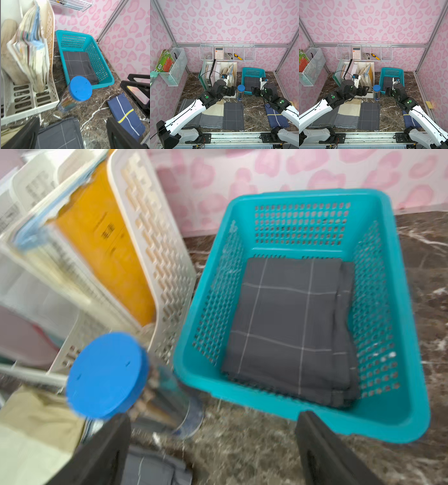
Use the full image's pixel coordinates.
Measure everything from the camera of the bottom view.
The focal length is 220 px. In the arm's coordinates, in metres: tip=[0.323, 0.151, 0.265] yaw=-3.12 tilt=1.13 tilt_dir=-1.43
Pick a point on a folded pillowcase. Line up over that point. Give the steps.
Folded pillowcase: pixel (288, 325)
Spot straight below the gripper: (257, 462)
Gap right in the image ≈ 0.071 m
Gap up in the image ≈ 0.160 m
Image right, in the arm's axes = (cos(yaw), sin(yaw)) = (cos(-3.12), sin(-3.12)) = (-1.000, -0.022)
Image up, in the arm's axes = (-sin(yaw), cos(yaw)) = (0.022, -1.000)
Move = gap right * image right + gap up * image up = 0.071 * (-1.000, -0.022) + 0.160 * (0.022, -1.000) = (-0.067, -0.162) m
Goal = tip + move = (0.323, 0.151) + (-0.067, -0.162) = (0.256, -0.011) m
Length of the move = sqrt((-0.067)^2 + (-0.162)^2) = 0.175 m
Lined up to begin with (within 0.02 m)? 0.175 >= 0.02, so no
